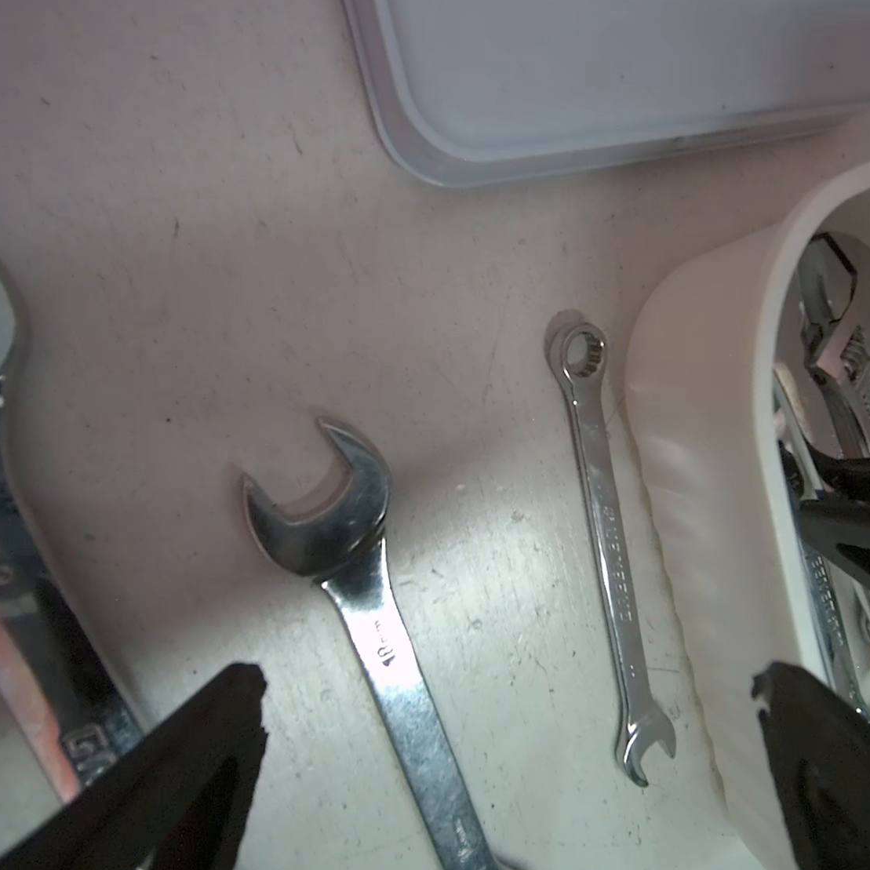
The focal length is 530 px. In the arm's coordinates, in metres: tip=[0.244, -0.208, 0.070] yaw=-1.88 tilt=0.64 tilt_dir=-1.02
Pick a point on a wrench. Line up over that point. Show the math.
Wrench: at (580, 375)
Spot straight below the gripper: (418, 590)
Gap right in the image ≈ 0.052 m
Gap up in the image ≈ 0.058 m
Image right, in the arm's axes = (cos(yaw), sin(yaw)) = (cos(-1.88), sin(-1.88)) = (-0.304, -0.953)
Image up, in the arm's axes = (-sin(yaw), cos(yaw)) = (0.953, -0.304)
Move = gap right × image right + gap up × image up = 0.052 × (-0.304, -0.953) + 0.058 × (0.953, -0.304) = (0.039, -0.067) m
Goal = tip + move = (0.244, -0.208) + (0.039, -0.067) = (0.283, -0.275) m
Length of the move = √(0.039² + (-0.067)²) = 0.078 m
Lined up before the move (within 0.02 m)? 0.078 ≥ 0.02, so no
